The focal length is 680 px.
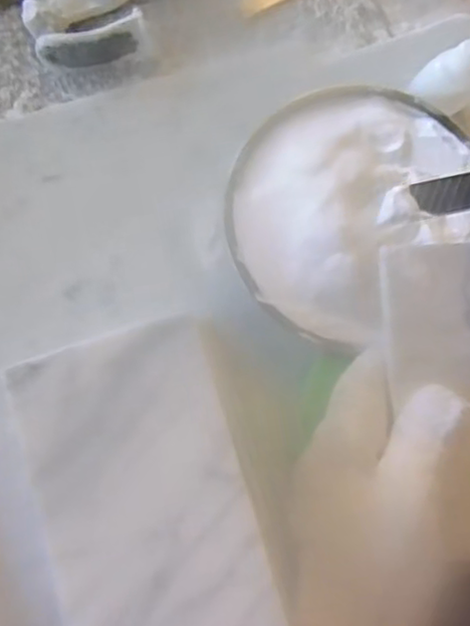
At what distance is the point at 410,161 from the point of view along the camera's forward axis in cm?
37.2

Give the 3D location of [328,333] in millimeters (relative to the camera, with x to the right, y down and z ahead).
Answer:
(50, 11, 364)

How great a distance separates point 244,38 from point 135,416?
28.0cm

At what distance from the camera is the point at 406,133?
374 mm

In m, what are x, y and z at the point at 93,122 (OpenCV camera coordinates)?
(-0.089, -0.120, 0.418)

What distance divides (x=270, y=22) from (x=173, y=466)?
0.305m

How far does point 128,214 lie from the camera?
40.7 centimetres

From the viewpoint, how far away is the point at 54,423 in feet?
0.842

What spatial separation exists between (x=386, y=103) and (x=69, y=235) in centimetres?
20.2

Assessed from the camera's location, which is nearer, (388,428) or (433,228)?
(388,428)

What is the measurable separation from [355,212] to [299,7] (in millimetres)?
168

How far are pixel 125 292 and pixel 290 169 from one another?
0.399ft

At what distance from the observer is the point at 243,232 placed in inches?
14.52

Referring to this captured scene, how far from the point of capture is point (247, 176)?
37.3 cm

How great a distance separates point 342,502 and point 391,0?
334 millimetres

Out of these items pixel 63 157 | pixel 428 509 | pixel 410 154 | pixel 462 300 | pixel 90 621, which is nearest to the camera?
pixel 90 621

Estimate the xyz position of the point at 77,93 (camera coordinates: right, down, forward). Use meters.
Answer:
(-0.102, -0.143, 0.430)

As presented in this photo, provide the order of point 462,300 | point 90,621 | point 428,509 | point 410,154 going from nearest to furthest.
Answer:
point 90,621 → point 428,509 → point 462,300 → point 410,154

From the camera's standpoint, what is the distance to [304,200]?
0.365 m

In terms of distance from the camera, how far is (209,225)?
406 millimetres

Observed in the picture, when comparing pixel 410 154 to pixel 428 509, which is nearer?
pixel 428 509

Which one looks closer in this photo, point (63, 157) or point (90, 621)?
point (90, 621)

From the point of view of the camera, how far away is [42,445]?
256 millimetres
